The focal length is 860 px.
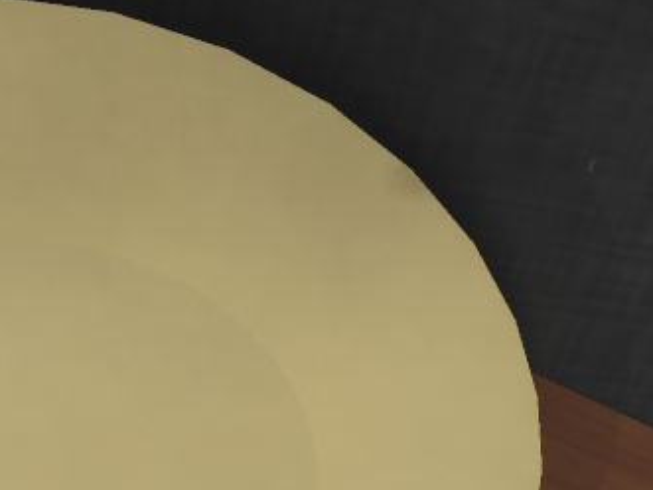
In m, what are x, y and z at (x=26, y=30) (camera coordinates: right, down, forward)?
(-0.053, -0.038, 0.150)

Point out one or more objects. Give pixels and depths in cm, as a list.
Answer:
- plate [46, 392]: 19.3 cm

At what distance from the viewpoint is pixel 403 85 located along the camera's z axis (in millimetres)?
182

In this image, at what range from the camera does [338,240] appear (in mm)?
178

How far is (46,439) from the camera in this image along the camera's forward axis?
199 millimetres

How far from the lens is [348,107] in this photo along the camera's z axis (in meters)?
0.182

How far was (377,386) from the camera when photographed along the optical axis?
0.197 metres

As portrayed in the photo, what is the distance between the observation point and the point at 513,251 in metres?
0.201

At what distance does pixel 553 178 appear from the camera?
0.640 feet

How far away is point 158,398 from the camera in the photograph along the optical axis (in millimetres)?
198
